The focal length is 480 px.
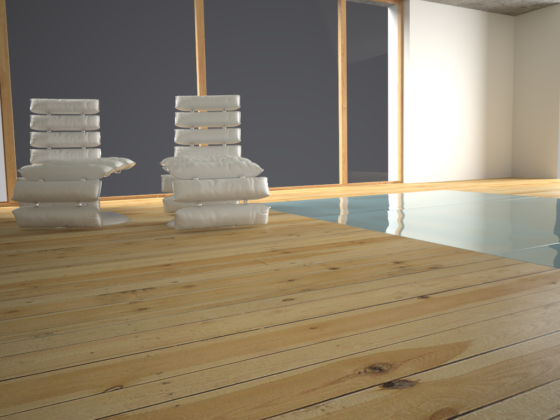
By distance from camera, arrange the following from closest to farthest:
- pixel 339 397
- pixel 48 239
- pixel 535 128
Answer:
pixel 339 397 < pixel 48 239 < pixel 535 128

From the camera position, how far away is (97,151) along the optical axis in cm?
430

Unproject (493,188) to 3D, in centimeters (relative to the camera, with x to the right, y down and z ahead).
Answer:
(241, -8, 548)

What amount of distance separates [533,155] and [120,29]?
5979 millimetres

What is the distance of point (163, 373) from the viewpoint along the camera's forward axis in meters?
0.98

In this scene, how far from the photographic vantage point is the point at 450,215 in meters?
3.25

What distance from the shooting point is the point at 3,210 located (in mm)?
4139

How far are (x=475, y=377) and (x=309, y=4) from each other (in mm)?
5610

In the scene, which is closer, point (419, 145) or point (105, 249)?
point (105, 249)

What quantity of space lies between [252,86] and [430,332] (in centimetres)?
475

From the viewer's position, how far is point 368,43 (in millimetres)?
6323

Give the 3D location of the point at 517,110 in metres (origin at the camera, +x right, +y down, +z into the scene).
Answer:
(3.64, -1.31, 7.43)

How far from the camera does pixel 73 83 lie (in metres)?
4.71

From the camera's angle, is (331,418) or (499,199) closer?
(331,418)

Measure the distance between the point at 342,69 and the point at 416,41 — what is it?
122 cm

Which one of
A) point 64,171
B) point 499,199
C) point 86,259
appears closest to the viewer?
point 86,259

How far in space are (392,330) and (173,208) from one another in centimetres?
261

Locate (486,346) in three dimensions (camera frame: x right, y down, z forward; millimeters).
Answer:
(461, 338, 1080)

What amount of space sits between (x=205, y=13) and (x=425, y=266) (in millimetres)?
4327

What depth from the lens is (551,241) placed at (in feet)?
7.50

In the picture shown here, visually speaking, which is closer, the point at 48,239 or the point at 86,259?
the point at 86,259

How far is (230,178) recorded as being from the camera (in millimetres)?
2846

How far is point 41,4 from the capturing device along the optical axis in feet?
14.9
